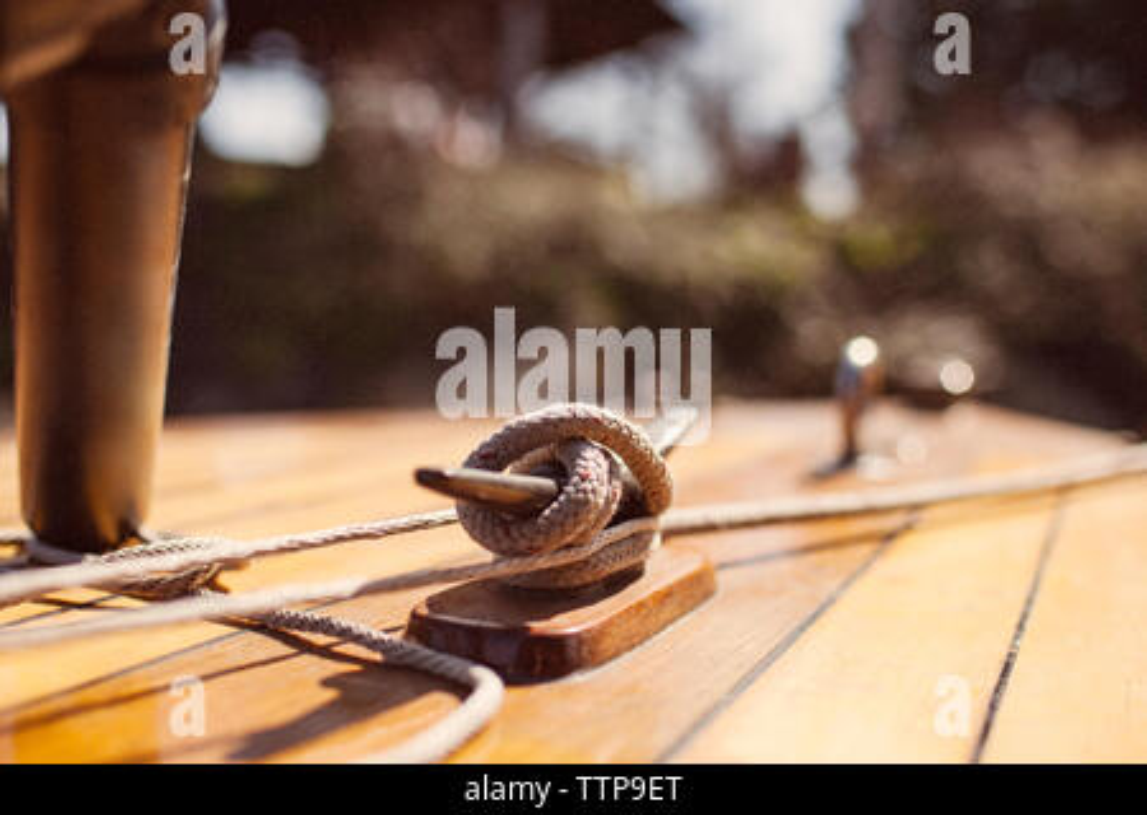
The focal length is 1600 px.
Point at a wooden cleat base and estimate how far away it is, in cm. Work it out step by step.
Position in the image: (562, 617)
Edges: (411, 637), (714, 589)
Span in pixels = √((714 - 411)² + (637 - 589)²) = 307 px
Real span ≈ 11.0 cm
Distance from the camera = focal length × real span / span in pixels = 1600 × 11.0 / 307 = 57.3 cm
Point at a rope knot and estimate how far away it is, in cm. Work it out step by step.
Position in the image: (584, 495)
Edges: (467, 531), (661, 459)
Span in pixels = √((661 - 467)² + (531 - 459)²) = 207 px
Real span ≈ 7.5 cm
Distance from the camera = focal length × real span / span in pixels = 1600 × 7.5 / 207 = 58.0 cm
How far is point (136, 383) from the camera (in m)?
0.663
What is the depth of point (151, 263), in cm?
65.2
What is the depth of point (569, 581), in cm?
58.7
